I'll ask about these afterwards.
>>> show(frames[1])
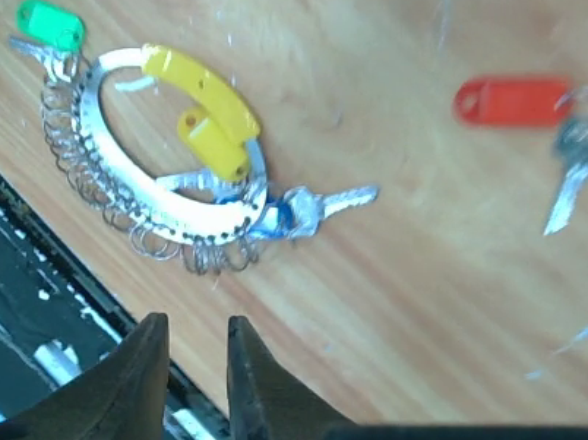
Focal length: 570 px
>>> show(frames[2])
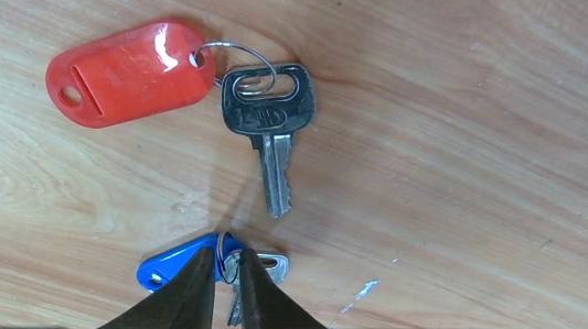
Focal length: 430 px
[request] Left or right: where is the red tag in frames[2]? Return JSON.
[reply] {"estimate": "left"}
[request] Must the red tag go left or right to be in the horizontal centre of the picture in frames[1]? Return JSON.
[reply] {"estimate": "left"}
